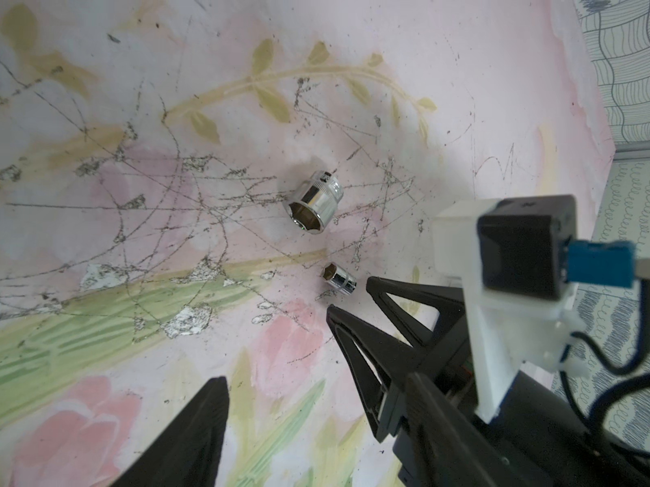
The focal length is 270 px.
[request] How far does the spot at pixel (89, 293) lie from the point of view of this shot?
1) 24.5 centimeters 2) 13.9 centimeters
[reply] 2)
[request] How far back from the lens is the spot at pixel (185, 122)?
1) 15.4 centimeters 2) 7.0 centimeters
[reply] 1)
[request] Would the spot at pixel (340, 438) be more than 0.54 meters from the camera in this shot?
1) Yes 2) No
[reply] 2)
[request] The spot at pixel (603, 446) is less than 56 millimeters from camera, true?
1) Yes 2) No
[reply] 2)
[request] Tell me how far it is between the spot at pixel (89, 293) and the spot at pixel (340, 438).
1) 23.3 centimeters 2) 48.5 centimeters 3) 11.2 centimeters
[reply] 1)
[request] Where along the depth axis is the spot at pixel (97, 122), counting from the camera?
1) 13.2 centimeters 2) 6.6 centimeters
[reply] 1)
